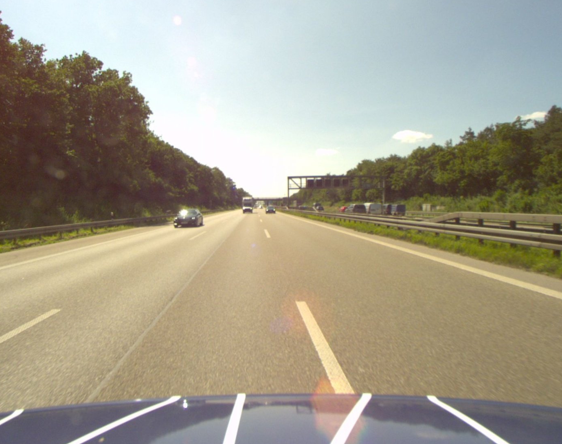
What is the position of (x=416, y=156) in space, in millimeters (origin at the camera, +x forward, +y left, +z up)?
(76467, -26048, 13063)

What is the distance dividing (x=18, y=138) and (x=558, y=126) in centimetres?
5956

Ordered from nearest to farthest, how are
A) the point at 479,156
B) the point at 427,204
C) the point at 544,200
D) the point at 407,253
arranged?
the point at 407,253
the point at 544,200
the point at 479,156
the point at 427,204

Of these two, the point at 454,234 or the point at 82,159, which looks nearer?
the point at 454,234

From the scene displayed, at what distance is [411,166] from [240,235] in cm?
6466

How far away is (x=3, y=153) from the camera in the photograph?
76.3 feet

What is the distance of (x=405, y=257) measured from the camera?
11.1 meters

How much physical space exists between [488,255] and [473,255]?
0.45 meters

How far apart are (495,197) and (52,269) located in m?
55.2

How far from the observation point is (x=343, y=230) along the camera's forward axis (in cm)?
2147

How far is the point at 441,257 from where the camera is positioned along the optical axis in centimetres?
1096

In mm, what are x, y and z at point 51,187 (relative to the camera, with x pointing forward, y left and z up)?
(29434, 19642, 2960)

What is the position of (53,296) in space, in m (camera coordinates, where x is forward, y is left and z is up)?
(6.83, 4.47, -1.46)

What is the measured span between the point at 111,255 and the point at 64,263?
5.39 ft

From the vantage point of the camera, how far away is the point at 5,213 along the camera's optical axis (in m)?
20.2

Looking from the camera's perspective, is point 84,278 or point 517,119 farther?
point 517,119

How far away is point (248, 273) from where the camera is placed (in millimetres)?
9159

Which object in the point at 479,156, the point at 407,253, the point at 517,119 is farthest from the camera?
the point at 479,156

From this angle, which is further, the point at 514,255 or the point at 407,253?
the point at 407,253

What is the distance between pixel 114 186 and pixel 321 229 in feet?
113

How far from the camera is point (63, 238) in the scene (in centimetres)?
1927

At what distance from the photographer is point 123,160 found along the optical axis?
48.5 m

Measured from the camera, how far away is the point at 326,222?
29.8 m
